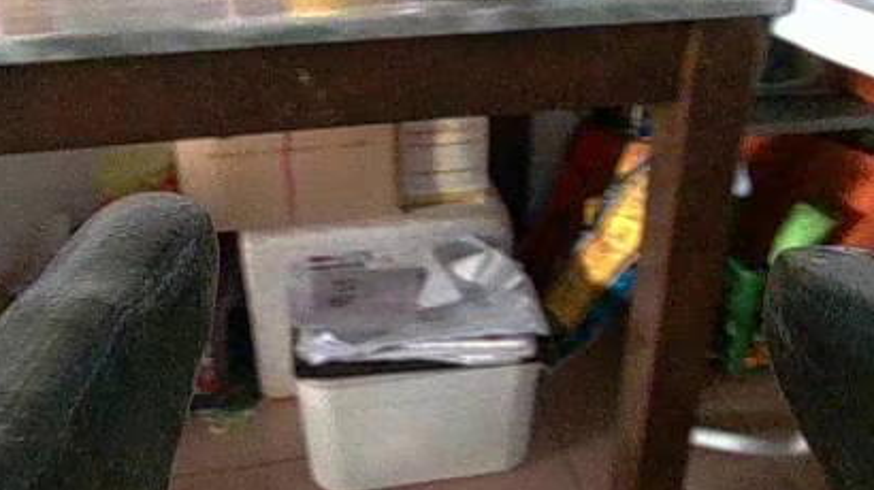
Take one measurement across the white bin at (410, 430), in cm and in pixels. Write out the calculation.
True size ~ 29.9 cm
Edges: (304, 438), (534, 421)
Size in pixels = sqrt((534 - 304)**2 + (438 - 421)**2) = 231 px
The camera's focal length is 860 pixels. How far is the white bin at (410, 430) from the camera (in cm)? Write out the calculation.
Distance from the camera = focal length * true size / size in pixels = 860 * 29.9 / 231 = 111.3 cm
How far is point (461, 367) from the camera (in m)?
1.053
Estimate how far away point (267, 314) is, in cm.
122.8
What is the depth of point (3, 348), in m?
0.069
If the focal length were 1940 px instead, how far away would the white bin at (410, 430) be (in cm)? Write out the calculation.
Distance from the camera = focal length * true size / size in pixels = 1940 * 29.9 / 231 = 251.1 cm
